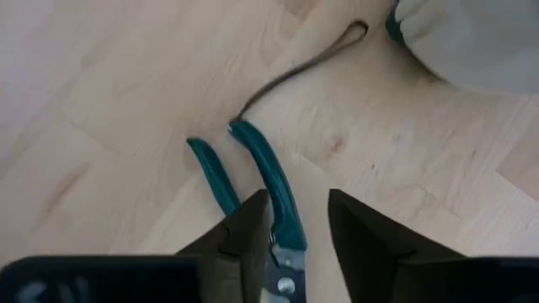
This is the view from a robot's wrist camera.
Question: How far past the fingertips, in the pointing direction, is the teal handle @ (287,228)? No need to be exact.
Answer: Estimated 2 in.

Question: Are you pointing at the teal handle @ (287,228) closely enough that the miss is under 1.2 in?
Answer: No.

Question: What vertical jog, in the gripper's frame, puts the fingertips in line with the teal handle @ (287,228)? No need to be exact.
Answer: Move 2 in down.

